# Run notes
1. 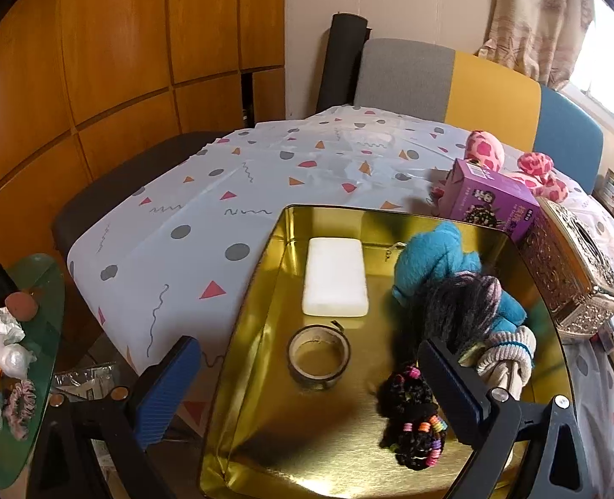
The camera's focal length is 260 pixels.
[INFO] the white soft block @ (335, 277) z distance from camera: 24.5 centimeters
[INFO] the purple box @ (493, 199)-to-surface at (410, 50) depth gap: 51.2 centimeters
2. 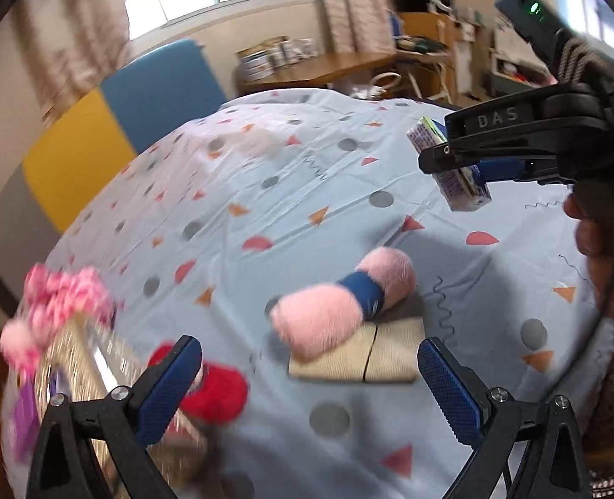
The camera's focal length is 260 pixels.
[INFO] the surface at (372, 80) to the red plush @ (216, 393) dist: 110.7 centimeters
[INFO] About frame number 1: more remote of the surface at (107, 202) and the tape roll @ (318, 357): the surface at (107, 202)
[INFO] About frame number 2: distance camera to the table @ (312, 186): 35.7 centimeters
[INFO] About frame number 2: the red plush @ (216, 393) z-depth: 18.6 centimeters
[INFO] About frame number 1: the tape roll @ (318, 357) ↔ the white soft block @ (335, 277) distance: 7.8 centimeters
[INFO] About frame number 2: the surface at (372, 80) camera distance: 86.2 centimeters
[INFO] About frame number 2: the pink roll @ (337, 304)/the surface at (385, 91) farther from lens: the surface at (385, 91)
